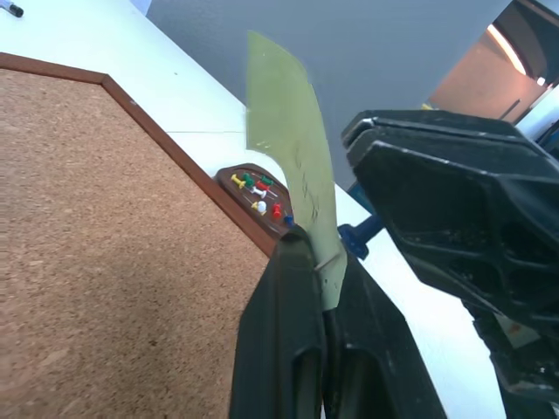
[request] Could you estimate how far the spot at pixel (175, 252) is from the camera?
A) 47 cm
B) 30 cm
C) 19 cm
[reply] C) 19 cm
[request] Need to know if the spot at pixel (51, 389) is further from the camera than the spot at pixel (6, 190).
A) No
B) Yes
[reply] A) No
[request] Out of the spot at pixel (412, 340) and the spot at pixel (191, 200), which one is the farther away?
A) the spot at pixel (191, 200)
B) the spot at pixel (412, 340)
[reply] A) the spot at pixel (191, 200)
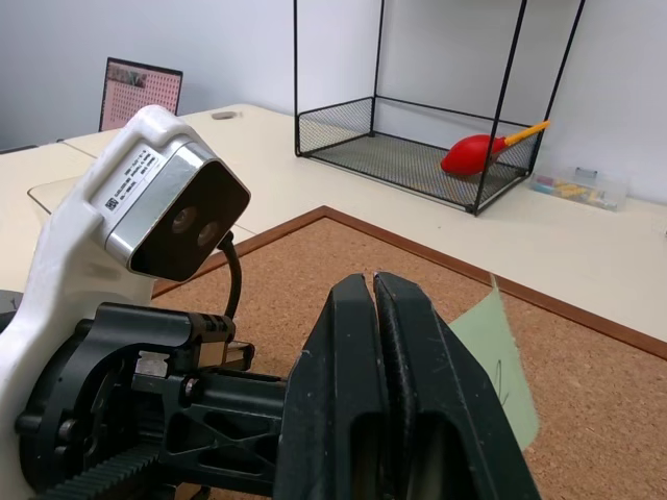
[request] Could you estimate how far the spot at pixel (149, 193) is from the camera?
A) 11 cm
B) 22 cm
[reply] A) 11 cm
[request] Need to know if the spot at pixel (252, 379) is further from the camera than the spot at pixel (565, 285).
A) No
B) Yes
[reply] A) No
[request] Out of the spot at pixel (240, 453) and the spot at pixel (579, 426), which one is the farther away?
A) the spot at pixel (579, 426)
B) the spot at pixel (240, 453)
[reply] A) the spot at pixel (579, 426)
